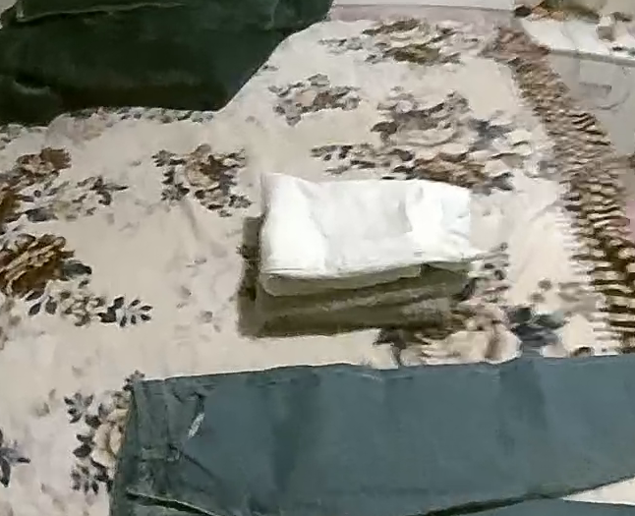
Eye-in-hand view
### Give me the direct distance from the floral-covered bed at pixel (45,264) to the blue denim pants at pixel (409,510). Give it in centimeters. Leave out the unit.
73

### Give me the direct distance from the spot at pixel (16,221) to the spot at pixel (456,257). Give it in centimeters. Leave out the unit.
82

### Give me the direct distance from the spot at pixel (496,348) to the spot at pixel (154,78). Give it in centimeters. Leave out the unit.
92

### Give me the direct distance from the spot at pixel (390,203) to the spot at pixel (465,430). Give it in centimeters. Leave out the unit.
34

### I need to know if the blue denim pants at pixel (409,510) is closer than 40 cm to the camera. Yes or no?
No

